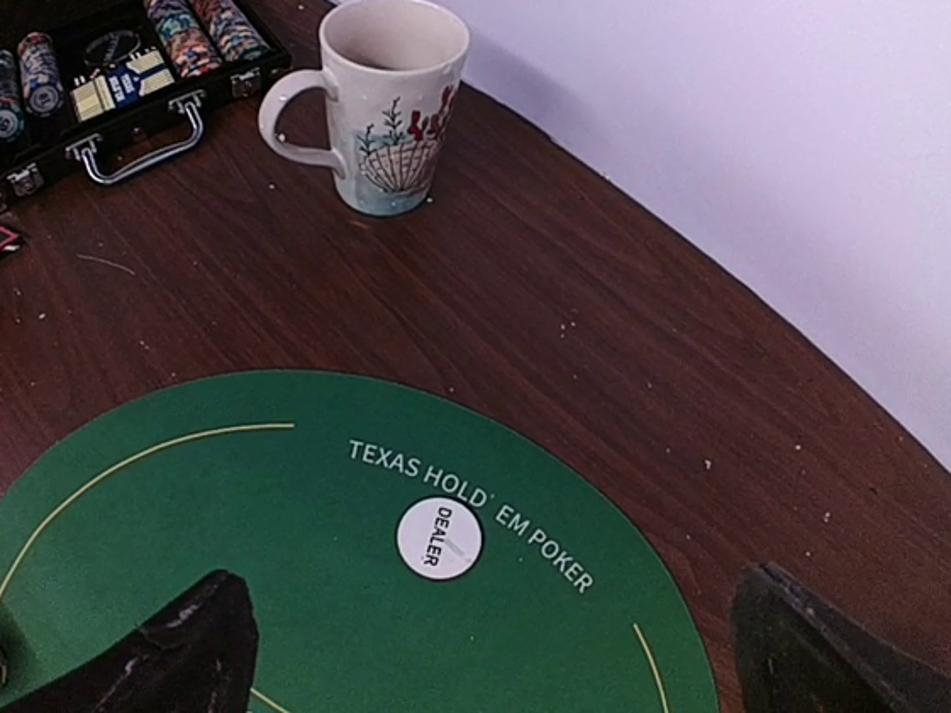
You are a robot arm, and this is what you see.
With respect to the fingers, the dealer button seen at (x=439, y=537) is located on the left.
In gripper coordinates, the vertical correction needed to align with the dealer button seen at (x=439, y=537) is 155mm down.
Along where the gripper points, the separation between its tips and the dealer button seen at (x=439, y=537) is 165mm.
